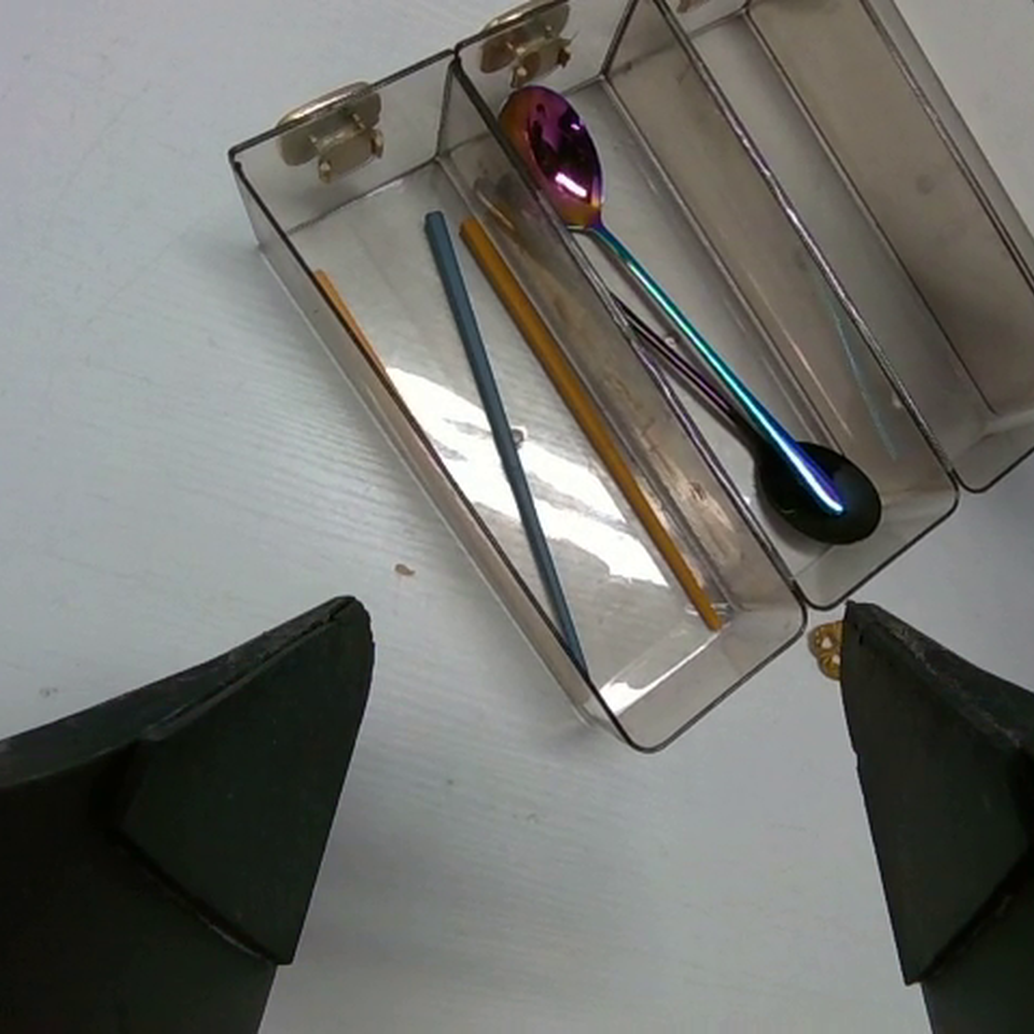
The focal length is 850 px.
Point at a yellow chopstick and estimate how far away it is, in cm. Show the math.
Pixel: (487, 257)
Edge pixels: (465, 220), (720, 626)
Apparent span = √((720 − 465)² + (626 − 220)²) = 479 px
True span ≈ 19.1 cm
Depth = focal length × true span / apparent span = 850 × 19.1 / 479 = 33.9 cm
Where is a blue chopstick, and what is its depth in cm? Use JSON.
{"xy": [440, 238], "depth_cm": 32.4}
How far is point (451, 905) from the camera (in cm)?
30.8
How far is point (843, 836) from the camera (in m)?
0.35
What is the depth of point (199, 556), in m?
0.29
